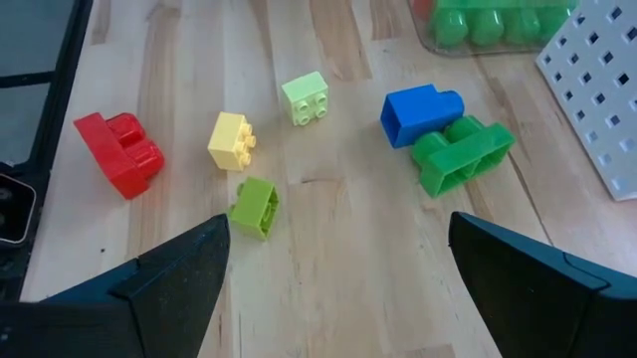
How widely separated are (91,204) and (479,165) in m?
0.30

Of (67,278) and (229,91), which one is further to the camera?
(229,91)

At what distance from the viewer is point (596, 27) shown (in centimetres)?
23.2

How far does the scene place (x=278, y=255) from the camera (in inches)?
8.84

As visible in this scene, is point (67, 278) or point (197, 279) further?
point (67, 278)

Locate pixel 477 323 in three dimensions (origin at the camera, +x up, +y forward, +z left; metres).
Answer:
(-0.093, 0.203, -0.101)

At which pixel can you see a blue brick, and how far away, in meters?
(420, 111), 0.238 meters

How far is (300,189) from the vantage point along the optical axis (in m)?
0.25

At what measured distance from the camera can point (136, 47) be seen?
0.32m

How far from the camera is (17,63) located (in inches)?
46.89

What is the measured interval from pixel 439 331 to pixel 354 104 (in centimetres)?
18.3

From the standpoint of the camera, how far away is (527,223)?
0.757 feet

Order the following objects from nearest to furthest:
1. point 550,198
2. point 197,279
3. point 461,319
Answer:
point 197,279 → point 461,319 → point 550,198

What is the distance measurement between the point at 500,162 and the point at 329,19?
21.2 cm

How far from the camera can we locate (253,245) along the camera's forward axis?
0.23m

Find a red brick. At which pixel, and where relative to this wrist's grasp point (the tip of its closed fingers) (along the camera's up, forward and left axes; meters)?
[119, 151], offset (0.036, 0.118, 0.150)

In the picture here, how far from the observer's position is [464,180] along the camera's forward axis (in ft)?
0.79

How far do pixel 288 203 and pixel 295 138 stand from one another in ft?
0.19

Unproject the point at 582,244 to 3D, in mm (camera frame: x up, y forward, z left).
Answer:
(-47, 223, -185)
